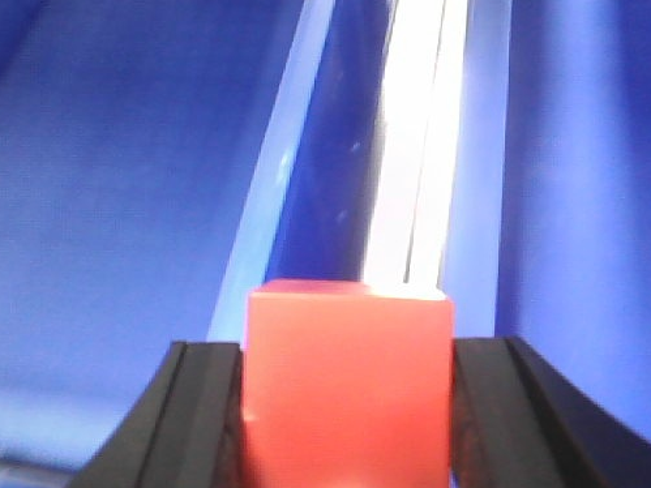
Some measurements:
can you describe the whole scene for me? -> a bright red block sits at the bottom of the view, between two dark gripper fingers. behind it are blurry blue surfaces with lighter blue edges, and a bright white strip runs up toward the top of the picture.
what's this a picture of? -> a close-up of a red block between two dark gripper fingers, with blurry blue surfaces behind it.
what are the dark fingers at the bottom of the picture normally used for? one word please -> gripping
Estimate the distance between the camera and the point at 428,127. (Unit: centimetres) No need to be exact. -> 46
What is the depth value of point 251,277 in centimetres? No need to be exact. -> 24
